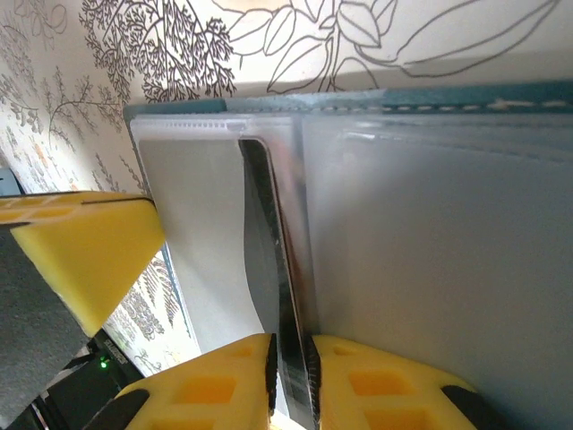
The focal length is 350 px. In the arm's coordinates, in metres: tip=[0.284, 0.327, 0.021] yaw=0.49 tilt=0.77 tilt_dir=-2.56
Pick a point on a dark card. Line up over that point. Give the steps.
Dark card: pixel (269, 233)
Spot straight below the gripper: (293, 348)
Error right in the image ≈ -0.006 m
Error up in the image ≈ 0.034 m
Image right, in the arm's axes = (cos(yaw), sin(yaw)) = (cos(0.49), sin(0.49)) = (0.882, 0.471)
Image up, in the arm's axes = (-sin(yaw), cos(yaw)) = (-0.471, 0.882)
Move = error right × image right + error up × image up = -0.006 × (0.882, 0.471) + 0.034 × (-0.471, 0.882) = (-0.021, 0.027) m
Target = tip + move = (0.284, 0.327) + (-0.021, 0.027) = (0.263, 0.354) m
Distance to move = √((-0.021)² + 0.027²) = 0.034 m
Lined up already (within 0.02 m)? 0.034 ≥ 0.02, so no
